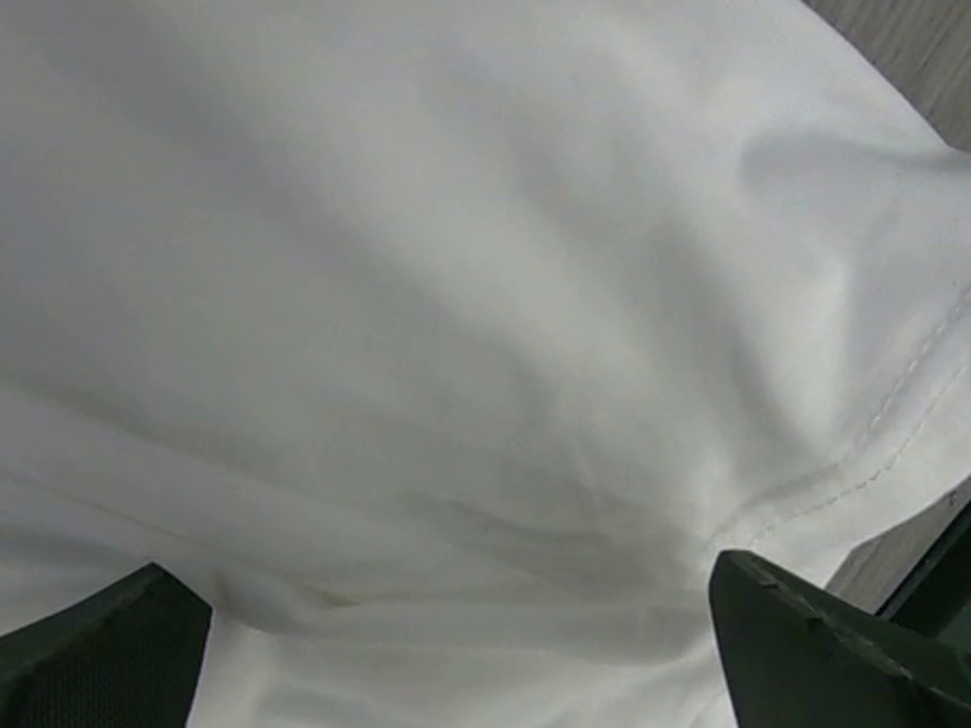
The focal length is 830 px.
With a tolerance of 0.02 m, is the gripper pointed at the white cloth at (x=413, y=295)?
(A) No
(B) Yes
A
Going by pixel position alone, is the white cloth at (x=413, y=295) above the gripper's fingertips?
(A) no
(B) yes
B
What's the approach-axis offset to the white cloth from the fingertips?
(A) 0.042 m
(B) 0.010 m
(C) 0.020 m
C
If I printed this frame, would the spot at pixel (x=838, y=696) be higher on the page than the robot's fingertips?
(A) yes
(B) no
B
